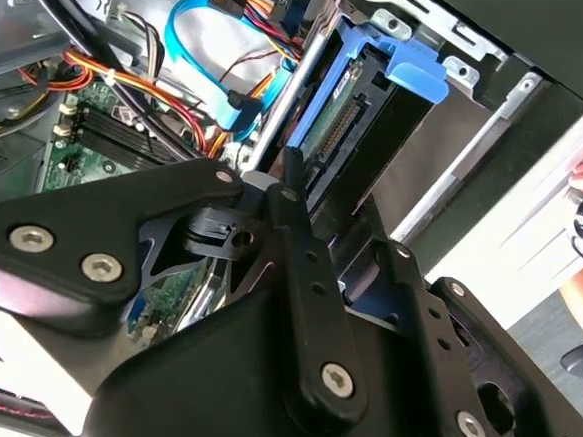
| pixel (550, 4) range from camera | 0.135m. |
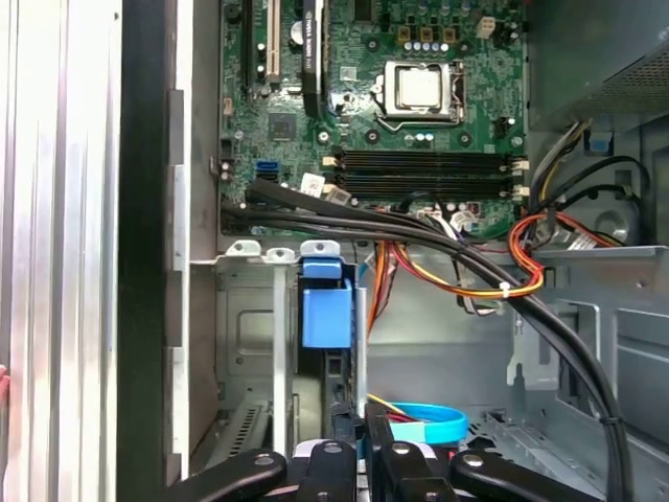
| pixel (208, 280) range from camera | 0.310m. |
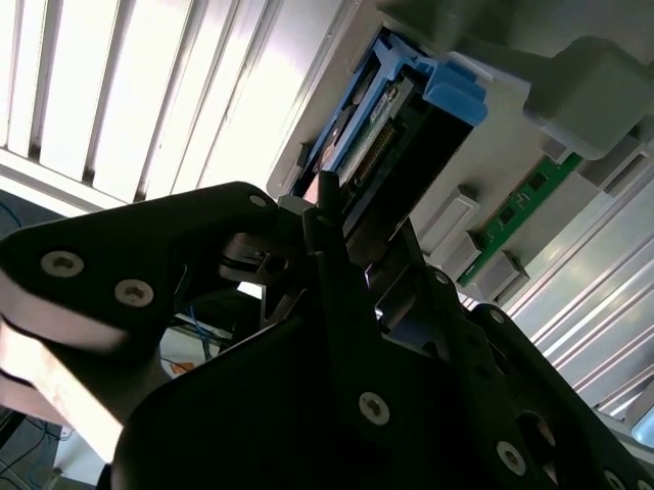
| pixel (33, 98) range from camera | 0.274m. |
